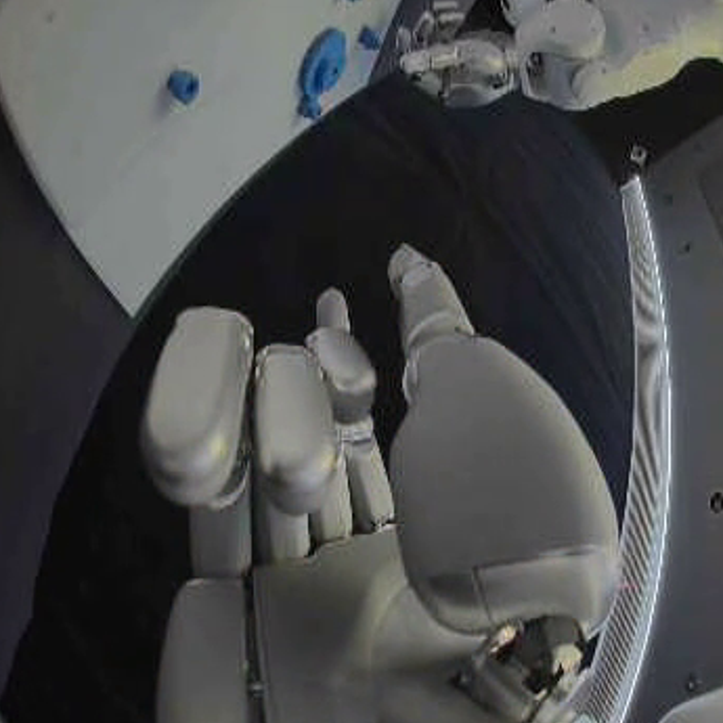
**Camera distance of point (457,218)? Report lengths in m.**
0.810 meters

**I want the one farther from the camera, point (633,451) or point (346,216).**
point (633,451)

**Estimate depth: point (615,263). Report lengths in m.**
1.268 meters

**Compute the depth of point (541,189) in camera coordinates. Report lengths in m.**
1.076 meters

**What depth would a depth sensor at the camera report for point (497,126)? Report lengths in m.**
1.068 meters

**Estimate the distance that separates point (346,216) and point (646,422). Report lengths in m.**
1.646 meters

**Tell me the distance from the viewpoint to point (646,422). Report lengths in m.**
0.977 meters

